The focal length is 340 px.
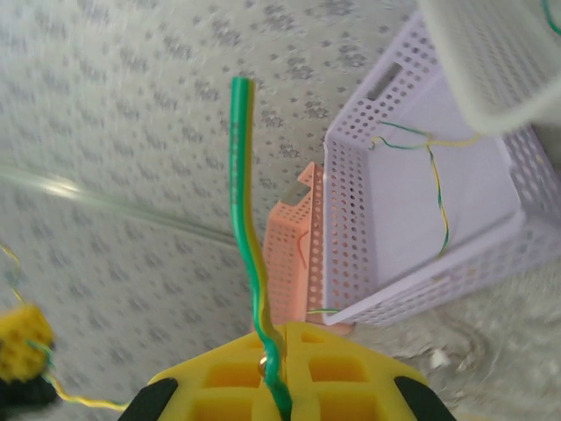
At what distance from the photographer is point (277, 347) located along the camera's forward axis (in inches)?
2.72

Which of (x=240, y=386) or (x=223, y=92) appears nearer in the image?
(x=240, y=386)

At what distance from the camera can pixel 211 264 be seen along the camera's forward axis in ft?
3.07

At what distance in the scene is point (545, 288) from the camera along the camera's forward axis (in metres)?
0.26

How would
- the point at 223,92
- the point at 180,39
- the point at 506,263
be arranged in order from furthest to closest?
the point at 223,92, the point at 180,39, the point at 506,263

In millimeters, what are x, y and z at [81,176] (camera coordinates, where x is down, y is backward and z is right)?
(-85, -845, -499)

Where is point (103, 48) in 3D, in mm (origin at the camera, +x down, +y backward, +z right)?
(-273, -570, -299)

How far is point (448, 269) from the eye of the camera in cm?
25.7

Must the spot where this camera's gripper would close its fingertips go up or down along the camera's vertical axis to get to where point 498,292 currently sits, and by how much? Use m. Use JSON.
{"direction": "down", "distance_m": 0.036}

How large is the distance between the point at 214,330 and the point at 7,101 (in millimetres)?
660

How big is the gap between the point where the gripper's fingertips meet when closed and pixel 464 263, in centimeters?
22.0

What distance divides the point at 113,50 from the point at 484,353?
66.5cm

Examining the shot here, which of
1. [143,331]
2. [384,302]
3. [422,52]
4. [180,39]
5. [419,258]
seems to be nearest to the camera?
[384,302]

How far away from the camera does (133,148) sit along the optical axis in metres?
0.75

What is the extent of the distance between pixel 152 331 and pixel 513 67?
2.639 feet

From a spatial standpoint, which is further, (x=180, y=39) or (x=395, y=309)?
(x=180, y=39)

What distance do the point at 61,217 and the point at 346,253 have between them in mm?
730

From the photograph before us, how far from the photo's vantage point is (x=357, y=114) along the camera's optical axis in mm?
545

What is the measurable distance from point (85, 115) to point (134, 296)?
16.43 inches

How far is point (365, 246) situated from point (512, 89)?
261 millimetres

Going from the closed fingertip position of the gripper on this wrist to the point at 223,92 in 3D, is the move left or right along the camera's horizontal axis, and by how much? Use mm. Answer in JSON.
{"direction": "left", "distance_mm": 106}

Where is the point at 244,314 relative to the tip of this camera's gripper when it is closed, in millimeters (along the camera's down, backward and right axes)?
(236, -804, -97)

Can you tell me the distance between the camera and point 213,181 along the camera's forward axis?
81.9 cm

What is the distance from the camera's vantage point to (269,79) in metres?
0.59

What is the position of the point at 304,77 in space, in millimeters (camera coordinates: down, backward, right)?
(-227, -582, 39)

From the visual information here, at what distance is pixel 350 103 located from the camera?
0.53 metres

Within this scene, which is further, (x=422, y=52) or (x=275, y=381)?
(x=422, y=52)
